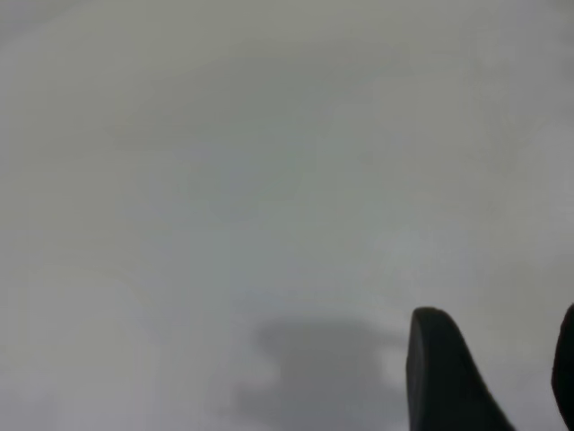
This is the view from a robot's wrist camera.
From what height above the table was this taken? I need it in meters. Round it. 0.51 metres.
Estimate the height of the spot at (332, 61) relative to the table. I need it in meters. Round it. 0.00 metres.
